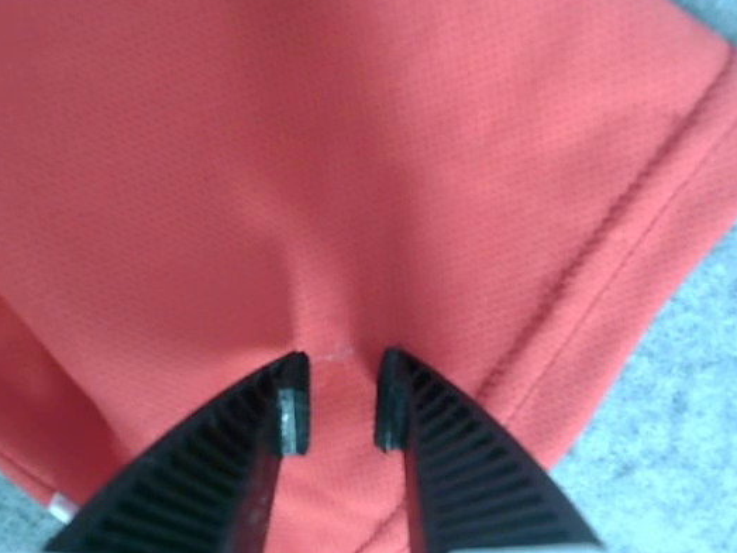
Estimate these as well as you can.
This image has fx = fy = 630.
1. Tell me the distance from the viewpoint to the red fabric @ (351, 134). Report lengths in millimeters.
Approx. 123mm.
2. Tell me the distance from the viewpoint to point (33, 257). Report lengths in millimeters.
Approx. 130mm.
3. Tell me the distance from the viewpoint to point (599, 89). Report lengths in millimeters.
Approx. 117mm.
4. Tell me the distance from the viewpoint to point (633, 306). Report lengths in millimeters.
Approx. 127mm.
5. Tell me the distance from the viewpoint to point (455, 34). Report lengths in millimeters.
Approx. 114mm.
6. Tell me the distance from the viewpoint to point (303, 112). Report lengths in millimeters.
Approx. 123mm.
